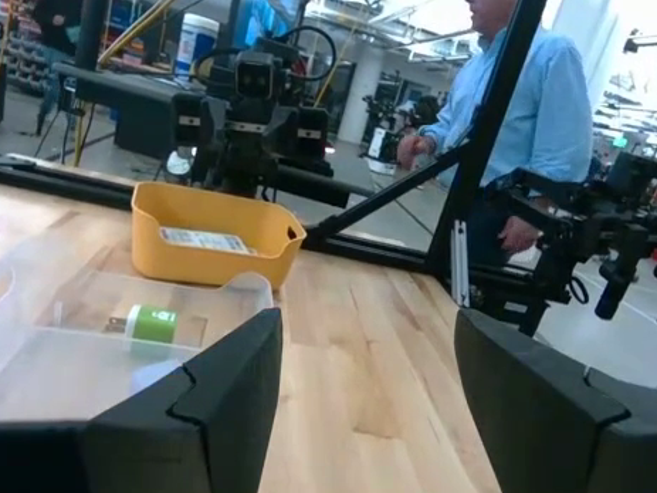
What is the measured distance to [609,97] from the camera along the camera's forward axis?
11.216ft

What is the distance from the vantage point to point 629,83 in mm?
3377

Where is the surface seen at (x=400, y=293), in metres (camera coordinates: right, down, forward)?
(0.080, 0.052, 0.510)

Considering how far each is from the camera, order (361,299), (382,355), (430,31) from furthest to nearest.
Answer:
(430,31), (361,299), (382,355)

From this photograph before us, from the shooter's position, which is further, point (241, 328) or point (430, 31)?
point (430, 31)

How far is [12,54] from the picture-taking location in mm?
3120

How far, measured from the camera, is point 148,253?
1.366ft

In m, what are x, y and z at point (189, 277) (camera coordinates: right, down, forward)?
(-0.129, 0.029, 0.427)

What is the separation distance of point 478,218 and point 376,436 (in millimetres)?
544

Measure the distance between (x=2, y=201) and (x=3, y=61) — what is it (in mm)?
3342

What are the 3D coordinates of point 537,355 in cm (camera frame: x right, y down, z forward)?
(3.6, 1.9, 7.9)

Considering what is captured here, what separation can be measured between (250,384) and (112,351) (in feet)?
0.866

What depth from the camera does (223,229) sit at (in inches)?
20.28

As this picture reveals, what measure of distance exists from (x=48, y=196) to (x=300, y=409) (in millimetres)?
368

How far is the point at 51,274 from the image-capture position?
369 mm

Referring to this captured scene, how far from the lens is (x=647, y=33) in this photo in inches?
128.21

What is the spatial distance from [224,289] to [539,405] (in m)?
0.367

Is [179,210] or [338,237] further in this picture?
[338,237]

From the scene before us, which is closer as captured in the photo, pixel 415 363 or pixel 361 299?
pixel 415 363

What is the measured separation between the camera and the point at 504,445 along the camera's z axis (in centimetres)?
8.2

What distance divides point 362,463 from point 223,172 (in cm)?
41.3

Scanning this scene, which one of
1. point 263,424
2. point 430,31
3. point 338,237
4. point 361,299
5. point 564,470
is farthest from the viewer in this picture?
point 430,31

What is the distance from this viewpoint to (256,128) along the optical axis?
1.810 feet
